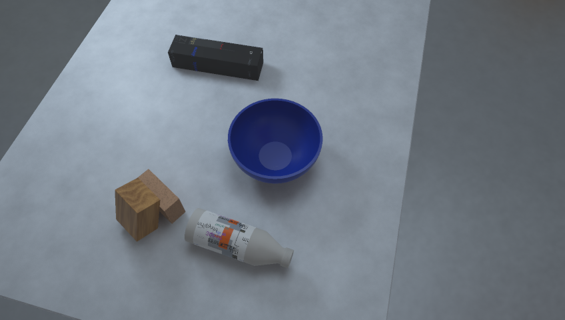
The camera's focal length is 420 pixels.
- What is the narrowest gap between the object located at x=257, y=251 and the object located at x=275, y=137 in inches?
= 3.0
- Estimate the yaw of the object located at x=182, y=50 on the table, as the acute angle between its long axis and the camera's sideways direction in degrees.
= 11
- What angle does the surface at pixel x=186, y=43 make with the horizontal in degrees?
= 0
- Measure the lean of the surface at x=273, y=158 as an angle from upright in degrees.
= 90
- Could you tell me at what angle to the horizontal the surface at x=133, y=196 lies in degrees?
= 20
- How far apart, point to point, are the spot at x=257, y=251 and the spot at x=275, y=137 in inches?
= 9.5
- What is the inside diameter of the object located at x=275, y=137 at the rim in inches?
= 6.1
